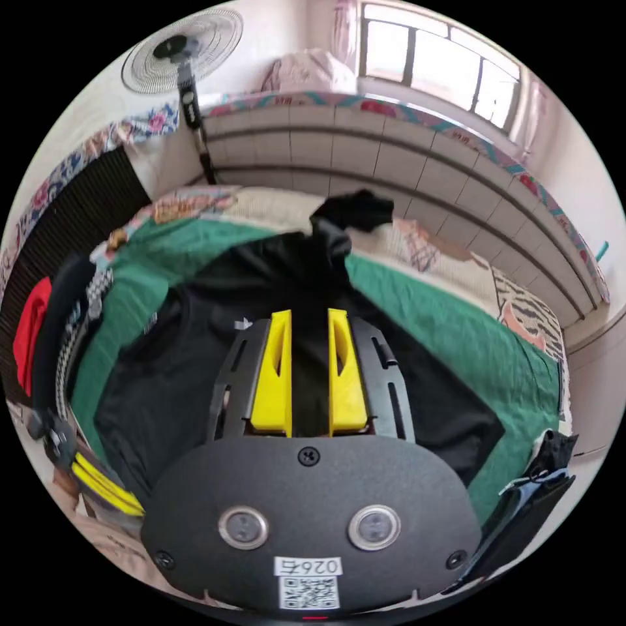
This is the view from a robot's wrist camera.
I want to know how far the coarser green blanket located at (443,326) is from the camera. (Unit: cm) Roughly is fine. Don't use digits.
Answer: Thirty-seven centimetres.
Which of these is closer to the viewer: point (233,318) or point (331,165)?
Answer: Point (233,318).
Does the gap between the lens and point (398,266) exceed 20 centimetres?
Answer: Yes.
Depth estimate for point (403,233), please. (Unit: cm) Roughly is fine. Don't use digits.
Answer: Fifty-four centimetres.
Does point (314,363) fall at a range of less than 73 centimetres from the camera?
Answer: Yes.
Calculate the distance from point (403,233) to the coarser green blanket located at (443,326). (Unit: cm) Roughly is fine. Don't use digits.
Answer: Thirty-five centimetres.
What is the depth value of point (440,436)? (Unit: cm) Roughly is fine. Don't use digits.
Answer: Twenty-six centimetres.
